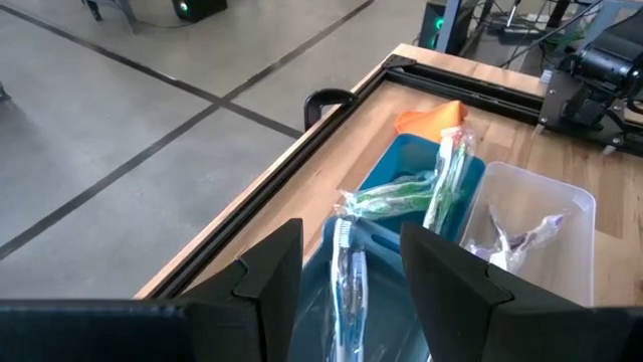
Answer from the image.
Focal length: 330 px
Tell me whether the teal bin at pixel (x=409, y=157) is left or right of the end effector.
The teal bin at pixel (x=409, y=157)? right.
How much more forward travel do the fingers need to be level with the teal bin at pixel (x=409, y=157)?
Looks like 377 millimetres.
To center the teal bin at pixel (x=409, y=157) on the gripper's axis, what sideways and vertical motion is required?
Shift 118 millimetres to the right and 74 millimetres down.
